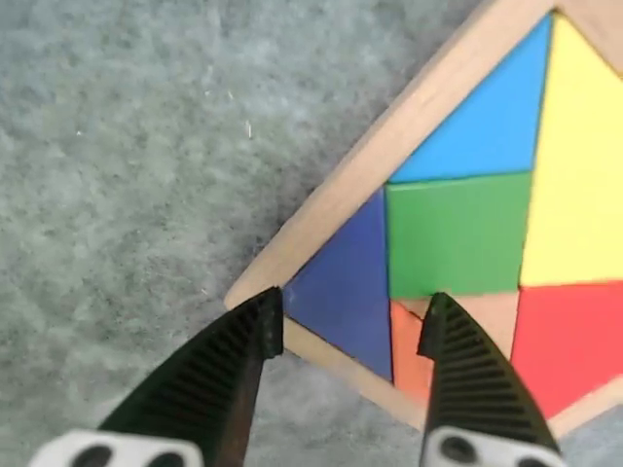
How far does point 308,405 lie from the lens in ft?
0.55

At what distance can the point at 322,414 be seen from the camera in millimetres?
170

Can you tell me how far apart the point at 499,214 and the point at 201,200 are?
0.09 m

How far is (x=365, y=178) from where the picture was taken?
0.389ft

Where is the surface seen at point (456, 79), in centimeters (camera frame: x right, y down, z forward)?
(3.3, -3.8, 10.7)

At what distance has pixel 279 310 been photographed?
122mm

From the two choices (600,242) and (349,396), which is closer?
(600,242)

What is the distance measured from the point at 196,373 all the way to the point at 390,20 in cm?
9.2

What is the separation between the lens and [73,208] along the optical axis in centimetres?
13.0

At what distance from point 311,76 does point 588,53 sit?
0.07 m

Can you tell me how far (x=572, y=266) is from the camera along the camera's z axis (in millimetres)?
136

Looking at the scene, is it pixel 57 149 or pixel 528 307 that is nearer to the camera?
pixel 57 149

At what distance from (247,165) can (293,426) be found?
10.8 cm

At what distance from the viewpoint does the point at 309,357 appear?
0.15 metres

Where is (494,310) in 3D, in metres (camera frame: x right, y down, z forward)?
(0.057, 0.025, 0.144)

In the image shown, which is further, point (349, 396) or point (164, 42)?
point (349, 396)

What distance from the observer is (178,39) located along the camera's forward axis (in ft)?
0.35

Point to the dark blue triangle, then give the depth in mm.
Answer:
[352,268], 132 mm
